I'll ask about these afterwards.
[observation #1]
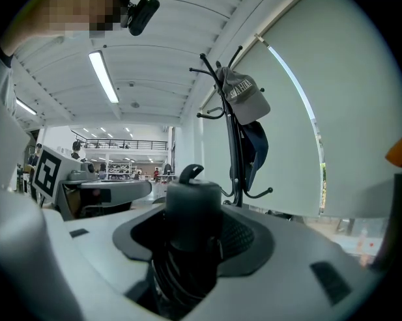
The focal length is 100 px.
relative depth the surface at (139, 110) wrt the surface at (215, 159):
710 mm.
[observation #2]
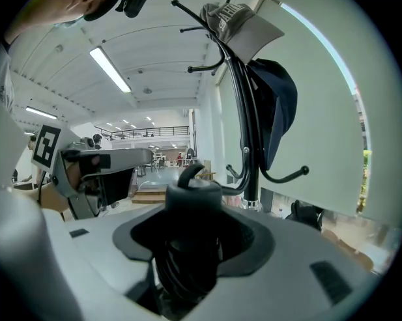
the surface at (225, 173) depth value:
1814 mm.
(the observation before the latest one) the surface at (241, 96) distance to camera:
262 mm.
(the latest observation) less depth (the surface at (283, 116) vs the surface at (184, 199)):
The surface at (184, 199).
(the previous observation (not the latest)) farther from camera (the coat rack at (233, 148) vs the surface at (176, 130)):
The surface at (176, 130).
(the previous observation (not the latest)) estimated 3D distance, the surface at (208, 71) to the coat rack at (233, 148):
434 mm.
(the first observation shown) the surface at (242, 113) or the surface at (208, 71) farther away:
The surface at (208, 71).
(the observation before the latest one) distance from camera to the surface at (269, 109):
257 mm.
